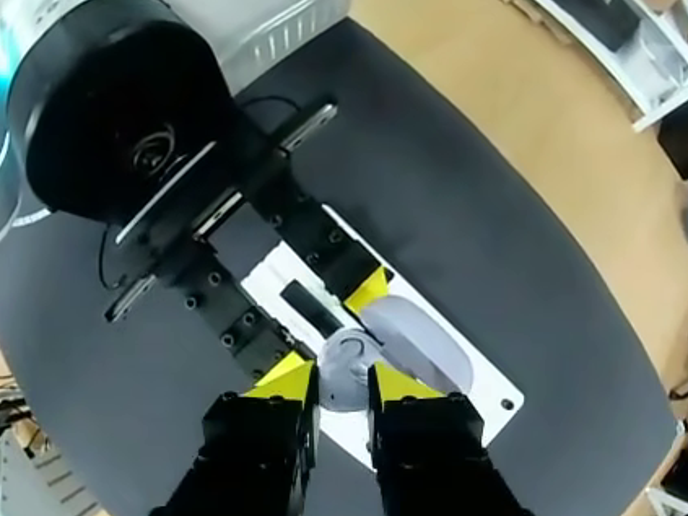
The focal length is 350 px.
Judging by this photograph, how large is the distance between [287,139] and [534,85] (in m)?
1.55

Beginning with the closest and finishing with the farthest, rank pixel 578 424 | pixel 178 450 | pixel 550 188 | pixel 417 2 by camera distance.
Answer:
pixel 178 450 < pixel 578 424 < pixel 550 188 < pixel 417 2

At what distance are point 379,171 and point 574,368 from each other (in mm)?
321

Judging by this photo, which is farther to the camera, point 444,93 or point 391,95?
point 444,93

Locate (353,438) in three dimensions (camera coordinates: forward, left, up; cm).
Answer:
(30.1, -0.8, -17.5)

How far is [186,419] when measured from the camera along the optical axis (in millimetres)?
300

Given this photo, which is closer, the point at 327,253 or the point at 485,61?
the point at 327,253

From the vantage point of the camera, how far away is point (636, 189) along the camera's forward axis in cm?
117.7

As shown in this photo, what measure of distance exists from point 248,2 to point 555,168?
1.27m

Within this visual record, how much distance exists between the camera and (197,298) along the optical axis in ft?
0.40

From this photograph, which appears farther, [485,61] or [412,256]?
[485,61]

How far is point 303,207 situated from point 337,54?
0.32m

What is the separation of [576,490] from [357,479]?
12.21 inches

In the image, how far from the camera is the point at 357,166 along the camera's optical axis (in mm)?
339

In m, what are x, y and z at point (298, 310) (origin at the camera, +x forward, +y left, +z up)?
(0.293, 0.039, -0.045)

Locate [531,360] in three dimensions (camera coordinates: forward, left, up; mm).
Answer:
(323, -201, -114)

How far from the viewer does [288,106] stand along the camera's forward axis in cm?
34.5

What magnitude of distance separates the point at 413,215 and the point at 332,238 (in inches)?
8.79

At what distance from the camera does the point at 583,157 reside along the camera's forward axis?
3.876ft

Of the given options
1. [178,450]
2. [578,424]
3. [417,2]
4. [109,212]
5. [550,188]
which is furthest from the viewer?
[417,2]

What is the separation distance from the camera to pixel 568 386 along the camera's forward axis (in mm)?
321

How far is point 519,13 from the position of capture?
4.147ft

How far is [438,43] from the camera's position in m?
1.22
